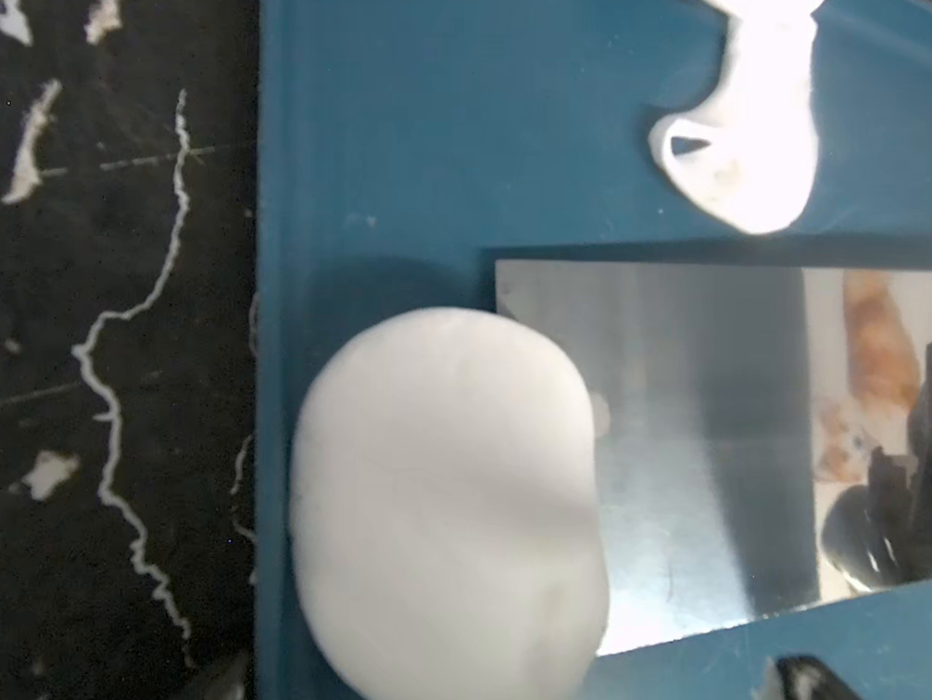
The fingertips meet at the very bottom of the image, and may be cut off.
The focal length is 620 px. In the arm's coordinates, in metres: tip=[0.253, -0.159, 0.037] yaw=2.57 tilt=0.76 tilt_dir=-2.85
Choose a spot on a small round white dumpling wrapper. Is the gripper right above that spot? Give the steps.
Small round white dumpling wrapper: pixel (450, 573)
Where the gripper would land: (522, 689)
Error right in the image: about -0.013 m
Error up in the image: about 0.018 m
Image right, in the arm's axes = (cos(yaw), sin(yaw)) = (cos(2.57), sin(2.57)) = (-0.841, 0.541)
Image up, in the arm's axes = (-sin(yaw), cos(yaw)) = (-0.541, -0.841)
Move = error right * image right + error up * image up = -0.013 * (-0.841, 0.541) + 0.018 * (-0.541, -0.841) = (0.001, -0.022) m
Goal = tip + move = (0.253, -0.159) + (0.001, -0.022) = (0.254, -0.181) m
Length of the move = sqrt(0.001^2 + (-0.022)^2) = 0.022 m
Lined up (within 0.02 m)? 0.022 >= 0.02, so no
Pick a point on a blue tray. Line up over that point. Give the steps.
Blue tray: pixel (481, 40)
Where the gripper would land: (522, 689)
Error right in the image: about 0.005 m, after correcting for the viewing angle (in raw pixels, the point is left of the landing spot)
Error up in the image: about 0.110 m
Image right, in the arm's axes = (cos(yaw), sin(yaw)) = (cos(2.57), sin(2.57)) = (-0.841, 0.541)
Image up, in the arm's axes = (-sin(yaw), cos(yaw)) = (-0.541, -0.841)
Move = error right * image right + error up * image up = 0.005 * (-0.841, 0.541) + 0.110 * (-0.541, -0.841) = (-0.064, -0.090) m
Goal = tip + move = (0.253, -0.159) + (-0.064, -0.090) = (0.189, -0.249) m
Length of the move = sqrt((-0.064)^2 + (-0.090)^2) = 0.110 m
Lined up already (within 0.02 m)? 0.110 >= 0.02, so no
